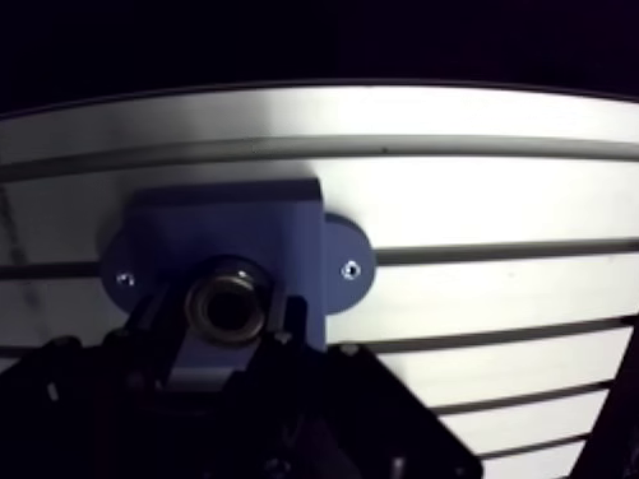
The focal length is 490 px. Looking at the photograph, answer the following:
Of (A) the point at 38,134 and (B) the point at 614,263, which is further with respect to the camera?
(B) the point at 614,263

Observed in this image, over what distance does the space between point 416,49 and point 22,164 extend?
0.575ft

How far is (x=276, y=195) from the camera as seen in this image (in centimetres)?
17.9

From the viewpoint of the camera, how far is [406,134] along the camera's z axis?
19.3 cm

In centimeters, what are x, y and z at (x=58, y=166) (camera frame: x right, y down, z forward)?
(-11.4, -3.3, 19.0)

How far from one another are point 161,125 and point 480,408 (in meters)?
0.227

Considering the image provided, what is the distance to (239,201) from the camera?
174 millimetres

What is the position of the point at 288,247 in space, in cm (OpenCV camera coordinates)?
(-1.1, 0.3, 18.1)

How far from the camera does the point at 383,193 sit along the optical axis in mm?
200

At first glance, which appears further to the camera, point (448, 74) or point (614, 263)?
point (614, 263)

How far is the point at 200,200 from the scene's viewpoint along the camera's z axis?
176 mm

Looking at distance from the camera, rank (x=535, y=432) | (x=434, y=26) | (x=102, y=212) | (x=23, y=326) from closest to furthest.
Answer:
(x=434, y=26) < (x=102, y=212) < (x=23, y=326) < (x=535, y=432)

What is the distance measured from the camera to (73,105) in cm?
17.6

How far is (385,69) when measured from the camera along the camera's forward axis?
181 millimetres

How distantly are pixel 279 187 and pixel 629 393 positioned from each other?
203.0cm

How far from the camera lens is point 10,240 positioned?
197mm

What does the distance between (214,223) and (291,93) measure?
0.187 feet

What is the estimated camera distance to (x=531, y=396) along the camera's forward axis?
0.265m

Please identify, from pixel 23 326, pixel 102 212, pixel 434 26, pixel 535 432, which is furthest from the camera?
pixel 535 432

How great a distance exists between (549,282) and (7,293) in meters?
0.273

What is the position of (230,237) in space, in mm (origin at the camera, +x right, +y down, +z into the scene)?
(-33, -1, 177)

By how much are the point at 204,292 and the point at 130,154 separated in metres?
0.068

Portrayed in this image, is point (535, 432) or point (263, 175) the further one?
point (535, 432)
